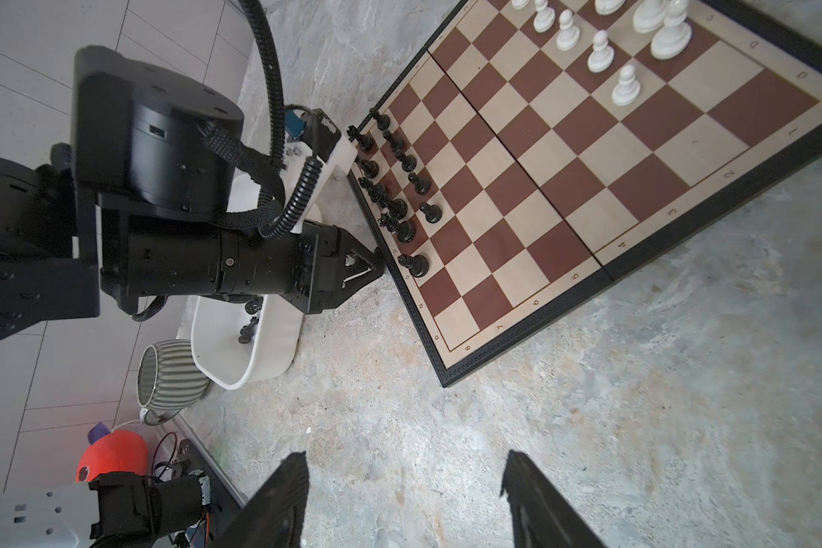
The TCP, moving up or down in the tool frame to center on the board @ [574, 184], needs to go 0.053 meters up.
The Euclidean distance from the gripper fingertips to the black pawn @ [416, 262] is 0.202 meters.
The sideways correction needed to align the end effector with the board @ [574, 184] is 0.128 meters right.
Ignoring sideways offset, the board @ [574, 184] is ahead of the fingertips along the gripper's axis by 0.172 meters.
